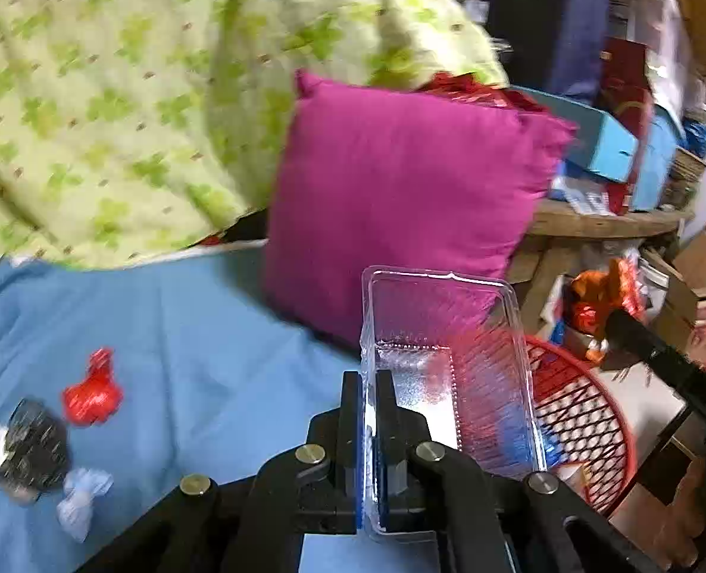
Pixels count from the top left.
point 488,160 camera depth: 0.349 m
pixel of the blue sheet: 183,330
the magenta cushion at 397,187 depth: 0.397 m
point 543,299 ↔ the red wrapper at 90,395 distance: 0.768 m
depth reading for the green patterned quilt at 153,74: 0.731 m
